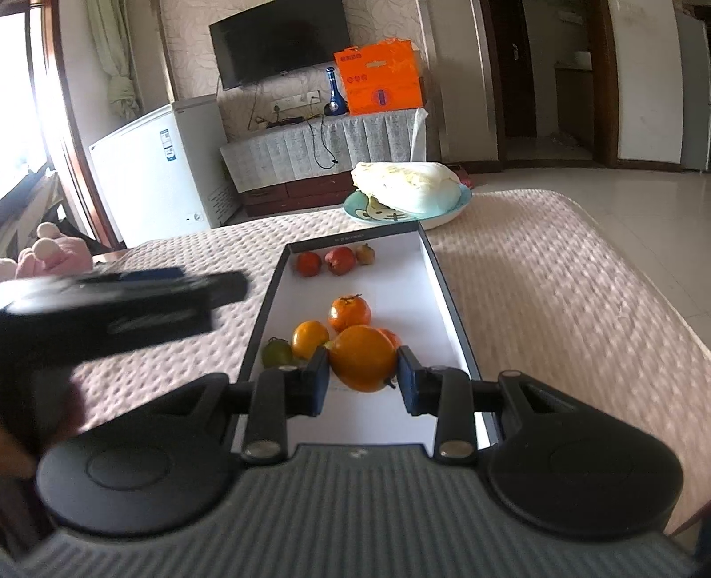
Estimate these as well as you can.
What does the small red fruit @ column 339, row 259 measure across?
~0.034 metres
Say which is nearer to the lens: the pink quilted cover @ column 549, row 302 or the small red fruit @ column 339, row 259.
The pink quilted cover
I want to know how far the cabbage @ column 418, row 189 is from the camera.
~0.445 metres
